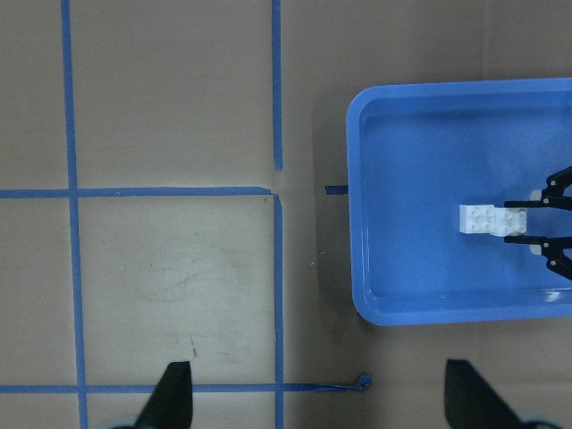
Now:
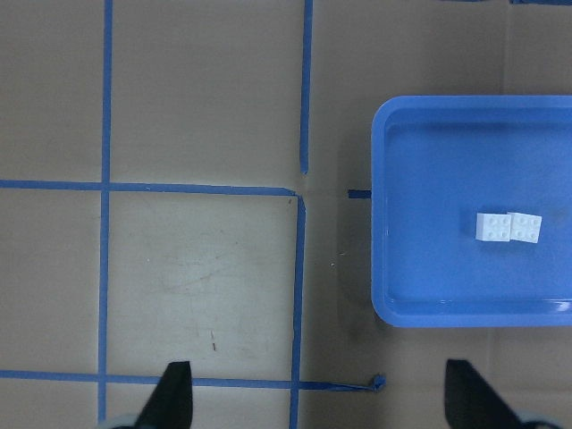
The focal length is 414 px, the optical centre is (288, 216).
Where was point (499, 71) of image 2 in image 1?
[477, 56]
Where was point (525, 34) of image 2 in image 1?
[504, 15]
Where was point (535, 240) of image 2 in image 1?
[523, 233]
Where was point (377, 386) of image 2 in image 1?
[363, 385]
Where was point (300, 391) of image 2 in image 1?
[285, 393]
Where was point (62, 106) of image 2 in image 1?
[22, 111]
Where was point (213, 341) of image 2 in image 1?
[193, 347]
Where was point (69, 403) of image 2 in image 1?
[49, 416]
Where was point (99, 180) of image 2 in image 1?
[66, 186]
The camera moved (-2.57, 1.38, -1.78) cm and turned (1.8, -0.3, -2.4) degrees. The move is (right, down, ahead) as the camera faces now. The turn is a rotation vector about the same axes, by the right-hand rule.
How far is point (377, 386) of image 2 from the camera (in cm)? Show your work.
Match in image 1: (363, 385)
Lens distortion: small
Corrected for the turn = (363, 385) rotated by (-1.8, 0.3, 2.4) degrees = (359, 404)
Parallax in x = 359 − 377 = -18 px
Pixels from centre = 359 − 288 = 71 px
Depth = (focal length × move right − pixels from centre × move ahead) / parallax = (414 × (-2.57) − 71 × (-1.78)) / (-18) = (-1063.98 − (-126.38)) / (-18) = -937.6 / (-18) = 52.1 cm
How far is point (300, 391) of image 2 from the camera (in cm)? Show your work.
Match in image 1: (285, 393)
Lens distortion: small
Corrected for the turn = (285, 393) rotated by (-1.8, 0.3, 2.4) degrees = (279, 408)
Parallax in x = 279 − 300 = -21 px
Pixels from centre = 279 − 288 = -9 px
Depth = (focal length × move right − pixels from centre × move ahead) / parallax = (414 × (-2.57) − (-9) × (-1.78)) / (-21) = (-1063.98 − 16.02) / (-21) = -1080 / (-21) = 51.4 cm
